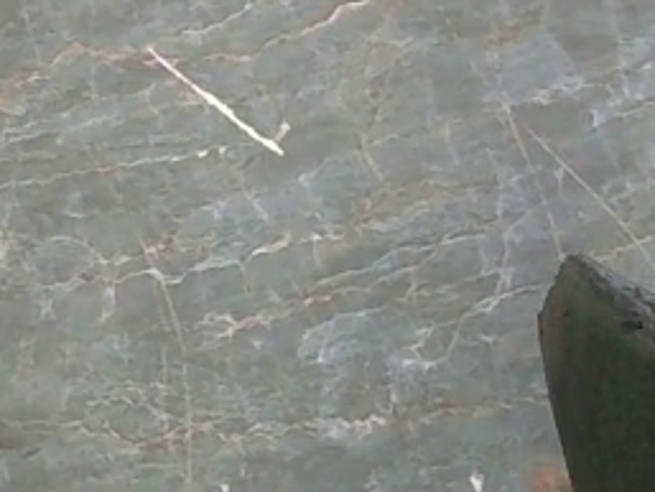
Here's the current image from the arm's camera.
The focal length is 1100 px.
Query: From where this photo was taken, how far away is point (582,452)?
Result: 0.138 meters
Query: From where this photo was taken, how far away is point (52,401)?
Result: 0.348 meters
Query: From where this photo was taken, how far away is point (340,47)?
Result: 0.380 meters
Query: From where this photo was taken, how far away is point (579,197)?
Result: 0.347 meters
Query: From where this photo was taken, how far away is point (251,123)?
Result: 0.374 meters
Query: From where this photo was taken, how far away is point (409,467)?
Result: 0.325 meters
